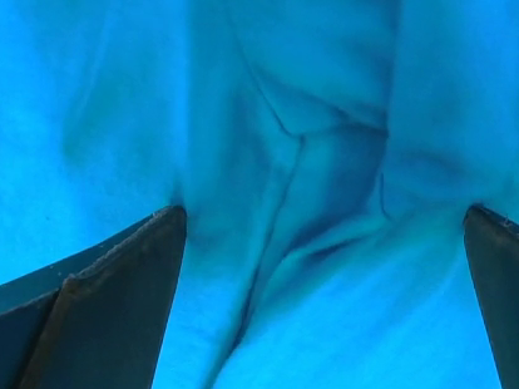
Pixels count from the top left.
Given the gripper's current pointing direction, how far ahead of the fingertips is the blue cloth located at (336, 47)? 24 millimeters
